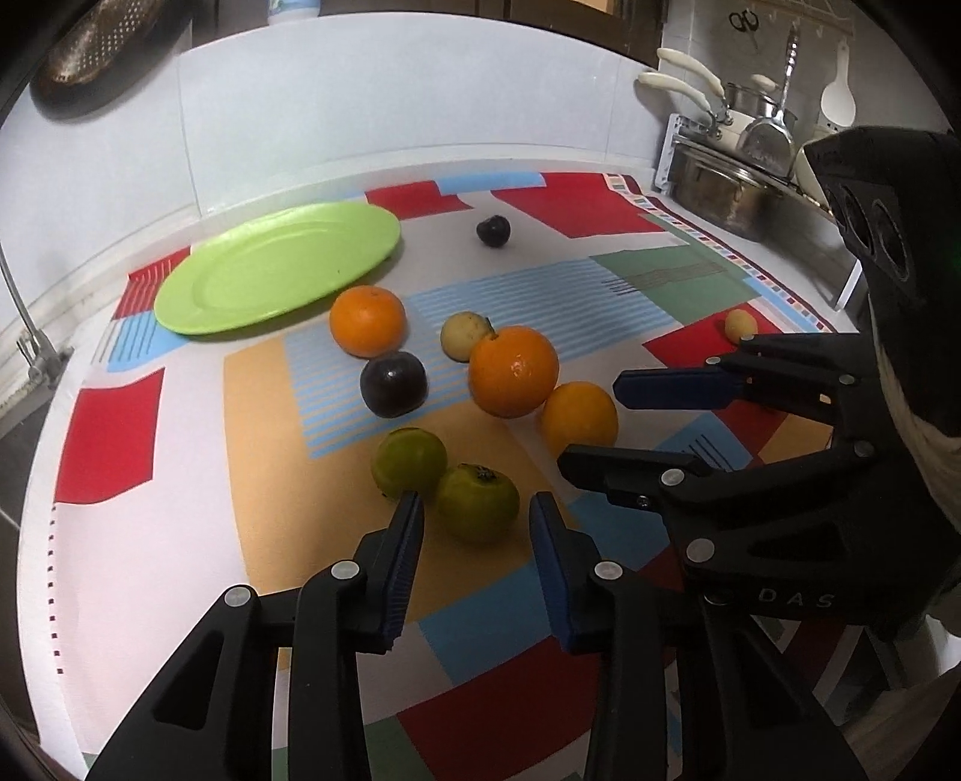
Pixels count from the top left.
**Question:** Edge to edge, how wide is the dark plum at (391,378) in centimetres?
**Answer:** 3.0 cm

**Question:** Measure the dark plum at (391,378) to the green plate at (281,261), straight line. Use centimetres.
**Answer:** 20.4 cm

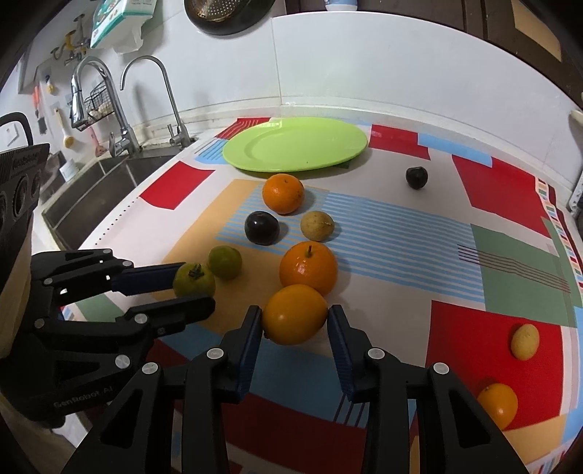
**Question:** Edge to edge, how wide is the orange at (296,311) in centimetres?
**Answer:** 3.0 cm

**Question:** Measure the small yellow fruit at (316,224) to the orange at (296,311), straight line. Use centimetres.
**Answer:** 9.0 cm

